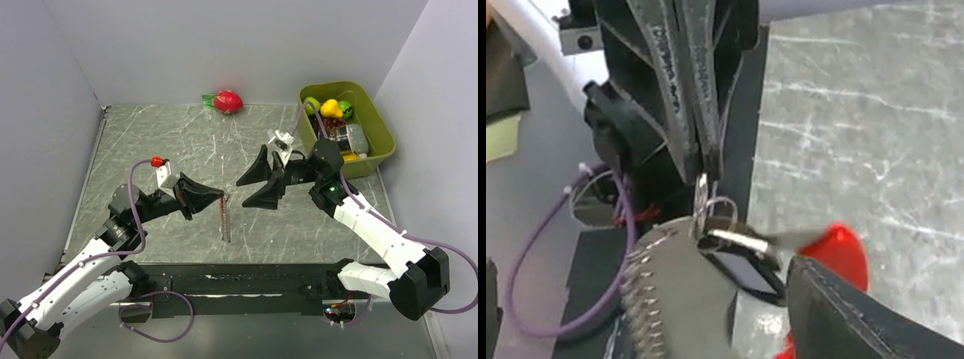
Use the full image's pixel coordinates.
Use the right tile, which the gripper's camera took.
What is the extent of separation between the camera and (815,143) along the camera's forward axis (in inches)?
24.29

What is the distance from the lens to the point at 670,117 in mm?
179

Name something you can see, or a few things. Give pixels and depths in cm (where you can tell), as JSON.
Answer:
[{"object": "small toothed key", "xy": [675, 325], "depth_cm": 21.0}, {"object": "keyring", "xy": [723, 206]}]

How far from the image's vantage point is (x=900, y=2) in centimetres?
72.9

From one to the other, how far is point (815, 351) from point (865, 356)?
0.032m

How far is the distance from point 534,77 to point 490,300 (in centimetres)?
72.3

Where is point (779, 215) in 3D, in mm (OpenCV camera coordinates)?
(48, 32, 570)

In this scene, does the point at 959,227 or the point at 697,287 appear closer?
the point at 697,287

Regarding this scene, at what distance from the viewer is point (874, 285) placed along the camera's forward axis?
501 millimetres

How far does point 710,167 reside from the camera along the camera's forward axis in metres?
0.178

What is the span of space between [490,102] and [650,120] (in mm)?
642

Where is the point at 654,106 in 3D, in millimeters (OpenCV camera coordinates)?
(-24, -25, 213)

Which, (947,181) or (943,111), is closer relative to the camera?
(947,181)

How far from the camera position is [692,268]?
0.200 metres

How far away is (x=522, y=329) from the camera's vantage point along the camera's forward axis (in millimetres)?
546

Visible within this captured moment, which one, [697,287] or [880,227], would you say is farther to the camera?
[880,227]

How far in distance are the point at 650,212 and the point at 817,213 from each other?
156 mm

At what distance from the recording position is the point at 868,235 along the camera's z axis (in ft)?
1.751
